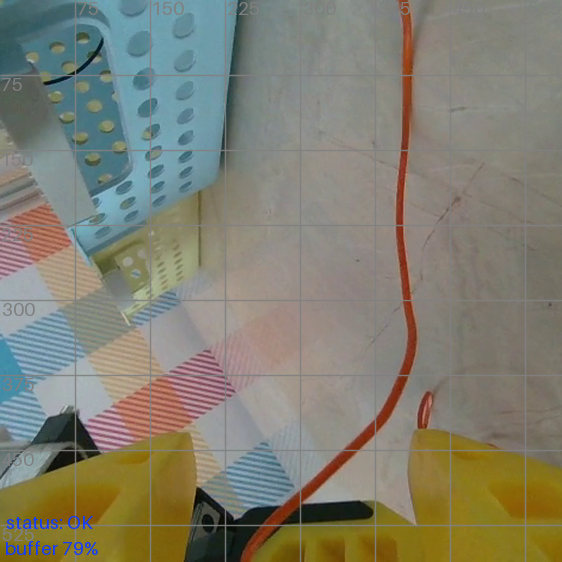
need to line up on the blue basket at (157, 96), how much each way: Left 50mm, up 57mm.
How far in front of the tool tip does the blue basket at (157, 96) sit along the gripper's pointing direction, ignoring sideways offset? 106mm.
